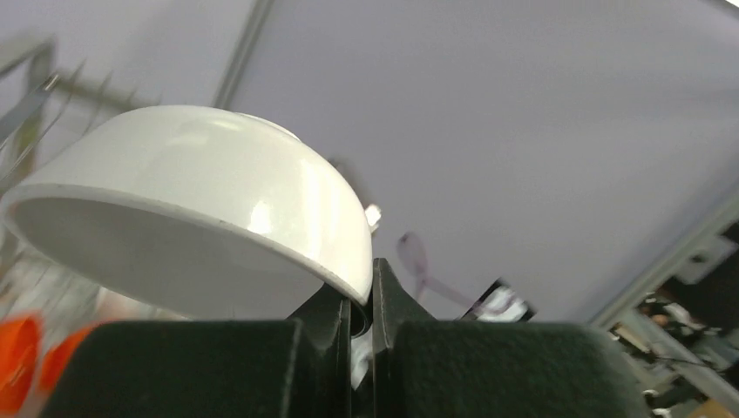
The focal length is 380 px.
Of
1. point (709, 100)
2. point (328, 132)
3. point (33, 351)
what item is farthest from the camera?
point (328, 132)

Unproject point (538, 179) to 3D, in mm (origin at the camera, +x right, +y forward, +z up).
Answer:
(344, 767, 68)

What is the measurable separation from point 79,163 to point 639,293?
0.920 metres

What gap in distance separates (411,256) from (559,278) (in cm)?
32.5

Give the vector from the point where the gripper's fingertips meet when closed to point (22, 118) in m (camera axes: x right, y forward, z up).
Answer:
(-0.424, 0.304, 0.134)

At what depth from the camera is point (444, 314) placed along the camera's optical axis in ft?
2.955

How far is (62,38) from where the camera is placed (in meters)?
0.583

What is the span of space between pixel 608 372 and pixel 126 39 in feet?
2.788

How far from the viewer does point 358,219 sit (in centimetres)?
11.6

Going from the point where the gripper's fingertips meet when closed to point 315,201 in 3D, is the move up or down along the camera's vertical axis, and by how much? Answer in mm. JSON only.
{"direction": "up", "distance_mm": 22}

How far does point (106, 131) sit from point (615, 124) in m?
0.817

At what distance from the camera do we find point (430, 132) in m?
0.818

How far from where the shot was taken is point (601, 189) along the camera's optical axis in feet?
2.406

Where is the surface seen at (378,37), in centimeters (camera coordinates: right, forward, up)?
(1.6, 80.8, 38.2)

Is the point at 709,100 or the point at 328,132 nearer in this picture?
the point at 709,100

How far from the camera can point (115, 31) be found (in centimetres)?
64.1

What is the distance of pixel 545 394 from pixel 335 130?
88.9cm

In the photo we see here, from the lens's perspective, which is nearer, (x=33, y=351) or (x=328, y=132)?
(x=33, y=351)

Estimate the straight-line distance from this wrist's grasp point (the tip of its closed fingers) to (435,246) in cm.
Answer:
74.0

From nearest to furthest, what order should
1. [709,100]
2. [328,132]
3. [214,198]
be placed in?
[214,198]
[709,100]
[328,132]

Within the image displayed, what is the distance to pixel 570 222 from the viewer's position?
76.6cm

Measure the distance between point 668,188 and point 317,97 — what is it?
0.747m

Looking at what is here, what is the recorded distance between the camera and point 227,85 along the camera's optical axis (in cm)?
94.4

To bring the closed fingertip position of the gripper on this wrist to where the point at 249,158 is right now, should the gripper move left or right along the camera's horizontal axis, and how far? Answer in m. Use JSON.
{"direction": "left", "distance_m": 0.028}

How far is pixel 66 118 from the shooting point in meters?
0.651

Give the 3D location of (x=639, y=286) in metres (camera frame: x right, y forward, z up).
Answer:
(0.541, 0.749, -0.147)
